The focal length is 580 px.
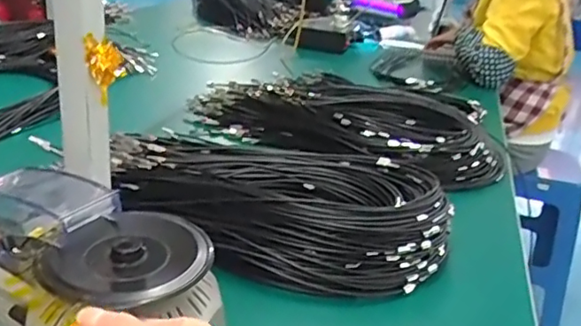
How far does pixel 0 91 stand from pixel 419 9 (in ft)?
5.524

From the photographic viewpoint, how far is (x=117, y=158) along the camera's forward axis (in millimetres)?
800

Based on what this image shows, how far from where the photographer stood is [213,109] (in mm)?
1072

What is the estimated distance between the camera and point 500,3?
1649 millimetres

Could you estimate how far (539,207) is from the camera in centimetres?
168.7

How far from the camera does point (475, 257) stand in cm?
113.1

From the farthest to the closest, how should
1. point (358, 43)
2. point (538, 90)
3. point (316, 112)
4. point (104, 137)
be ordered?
point (358, 43)
point (538, 90)
point (316, 112)
point (104, 137)

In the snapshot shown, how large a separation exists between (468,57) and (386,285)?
106.9 cm

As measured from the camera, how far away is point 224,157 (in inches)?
32.51

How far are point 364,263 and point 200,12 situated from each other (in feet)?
5.500

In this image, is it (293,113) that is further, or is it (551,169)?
(551,169)

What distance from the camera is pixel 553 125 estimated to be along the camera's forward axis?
1.587 m

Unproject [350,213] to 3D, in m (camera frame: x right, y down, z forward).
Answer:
(0.065, 0.054, 0.627)

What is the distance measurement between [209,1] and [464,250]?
1.311 metres

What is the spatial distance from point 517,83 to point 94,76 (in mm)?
1280

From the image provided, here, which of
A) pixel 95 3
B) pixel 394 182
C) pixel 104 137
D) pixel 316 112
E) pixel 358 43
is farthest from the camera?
pixel 358 43

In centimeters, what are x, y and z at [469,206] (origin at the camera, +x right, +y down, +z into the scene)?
(31.4, 7.7, 100.7)

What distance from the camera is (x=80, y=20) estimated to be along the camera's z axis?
1.576 feet

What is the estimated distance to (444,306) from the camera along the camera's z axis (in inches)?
48.70

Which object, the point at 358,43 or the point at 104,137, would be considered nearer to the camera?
the point at 104,137

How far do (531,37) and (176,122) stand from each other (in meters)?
0.972

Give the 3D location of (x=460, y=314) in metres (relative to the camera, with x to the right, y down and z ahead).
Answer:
(0.365, 0.327, 1.239)

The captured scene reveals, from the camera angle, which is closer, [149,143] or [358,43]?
[149,143]
